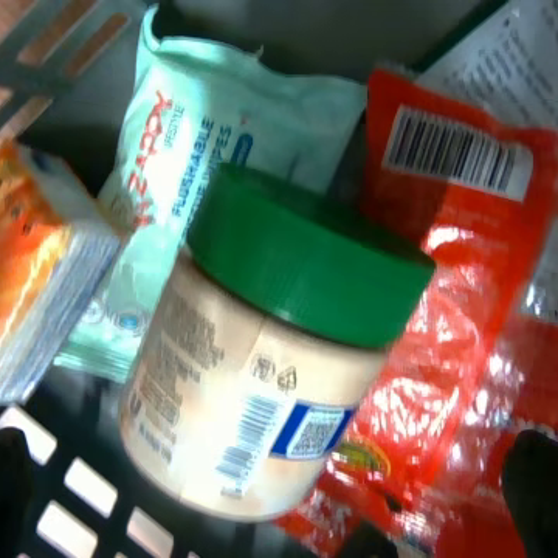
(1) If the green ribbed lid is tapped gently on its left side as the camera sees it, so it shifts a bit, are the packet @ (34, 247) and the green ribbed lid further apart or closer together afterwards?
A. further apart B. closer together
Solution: A
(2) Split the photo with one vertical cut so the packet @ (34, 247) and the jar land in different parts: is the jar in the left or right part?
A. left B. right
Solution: B
